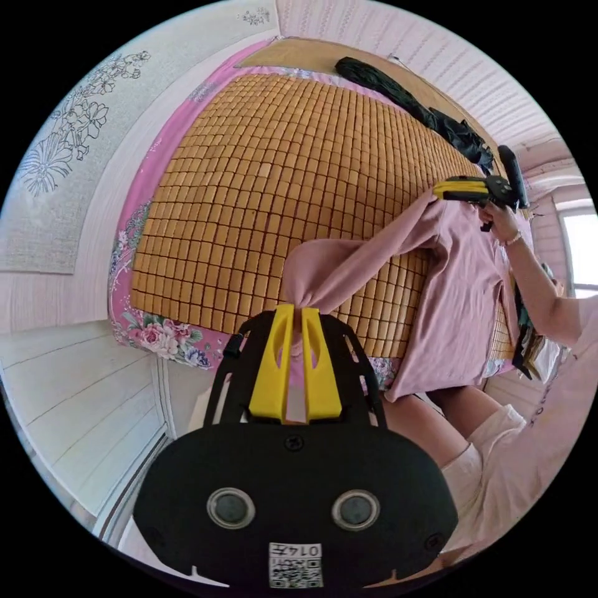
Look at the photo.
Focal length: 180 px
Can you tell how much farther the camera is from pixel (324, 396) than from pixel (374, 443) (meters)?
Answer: About 0.022 m.
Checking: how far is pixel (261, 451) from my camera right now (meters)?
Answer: Looks like 0.043 m.
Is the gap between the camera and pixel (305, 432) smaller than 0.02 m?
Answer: Nope
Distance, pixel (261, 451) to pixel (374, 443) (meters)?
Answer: roughly 0.036 m
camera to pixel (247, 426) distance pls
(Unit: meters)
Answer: Looks like 0.050 m.
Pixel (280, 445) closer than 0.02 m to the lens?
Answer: Nope
